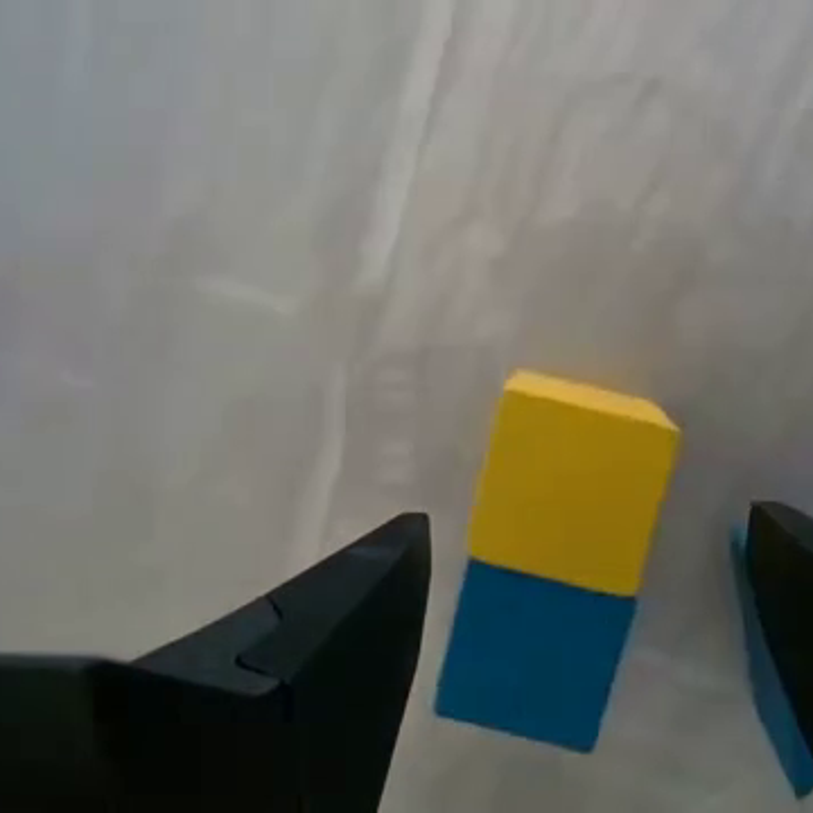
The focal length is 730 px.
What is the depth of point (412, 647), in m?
0.09
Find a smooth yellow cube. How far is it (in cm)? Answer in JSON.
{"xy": [574, 479], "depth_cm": 11.3}
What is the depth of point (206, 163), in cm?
14.1
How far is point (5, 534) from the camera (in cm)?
15.8
